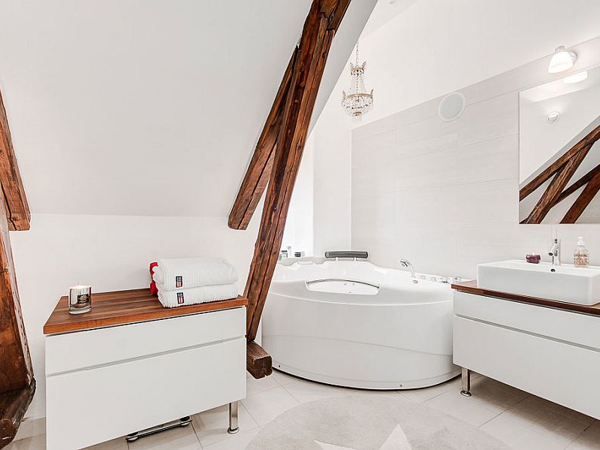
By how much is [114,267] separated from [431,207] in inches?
100

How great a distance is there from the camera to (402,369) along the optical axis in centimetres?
238

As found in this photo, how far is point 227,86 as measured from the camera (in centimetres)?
170

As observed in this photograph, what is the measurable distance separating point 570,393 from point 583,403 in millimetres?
62

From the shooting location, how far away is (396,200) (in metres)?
3.46

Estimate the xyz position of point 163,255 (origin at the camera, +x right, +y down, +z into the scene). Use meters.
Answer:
(-0.89, 0.20, 2.24)

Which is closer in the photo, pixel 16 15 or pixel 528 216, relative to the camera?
pixel 16 15

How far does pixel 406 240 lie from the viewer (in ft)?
11.0

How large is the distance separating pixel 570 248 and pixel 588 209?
26cm

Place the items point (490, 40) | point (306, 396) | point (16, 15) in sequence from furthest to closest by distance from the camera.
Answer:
point (490, 40)
point (306, 396)
point (16, 15)

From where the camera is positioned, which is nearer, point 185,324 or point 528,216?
point 185,324

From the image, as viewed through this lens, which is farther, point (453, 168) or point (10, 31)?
point (453, 168)

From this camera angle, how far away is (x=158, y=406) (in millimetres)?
1665

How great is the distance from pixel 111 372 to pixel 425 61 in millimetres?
3375

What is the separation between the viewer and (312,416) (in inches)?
81.4

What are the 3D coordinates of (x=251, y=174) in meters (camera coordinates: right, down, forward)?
(-0.31, -0.31, 2.18)

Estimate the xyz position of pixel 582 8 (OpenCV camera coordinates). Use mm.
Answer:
(1771, -1358, 2244)

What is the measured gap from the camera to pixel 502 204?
104 inches

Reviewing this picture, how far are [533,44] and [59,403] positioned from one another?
348 cm

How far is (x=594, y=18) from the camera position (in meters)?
2.20

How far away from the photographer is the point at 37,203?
6.03 ft

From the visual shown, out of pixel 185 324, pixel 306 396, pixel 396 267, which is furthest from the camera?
pixel 396 267

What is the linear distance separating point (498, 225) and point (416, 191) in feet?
2.64
